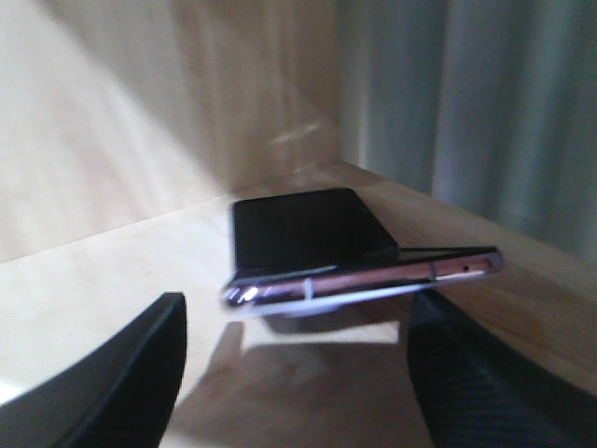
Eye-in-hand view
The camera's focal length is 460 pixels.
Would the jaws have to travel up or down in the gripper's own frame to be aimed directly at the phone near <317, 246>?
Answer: down
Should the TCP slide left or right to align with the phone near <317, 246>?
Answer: right
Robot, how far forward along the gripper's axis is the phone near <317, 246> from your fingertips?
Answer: ~11.6 cm
